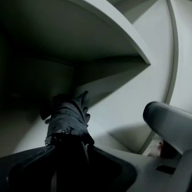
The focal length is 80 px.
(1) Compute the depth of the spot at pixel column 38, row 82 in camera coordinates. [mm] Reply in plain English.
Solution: I'd estimate 294mm.
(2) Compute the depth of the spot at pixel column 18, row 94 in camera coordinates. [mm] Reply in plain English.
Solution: I'd estimate 240mm.
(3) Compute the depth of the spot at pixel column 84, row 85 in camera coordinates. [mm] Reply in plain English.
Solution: I'd estimate 328mm.
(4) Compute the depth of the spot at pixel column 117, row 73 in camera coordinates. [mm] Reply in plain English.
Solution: I'd estimate 224mm.
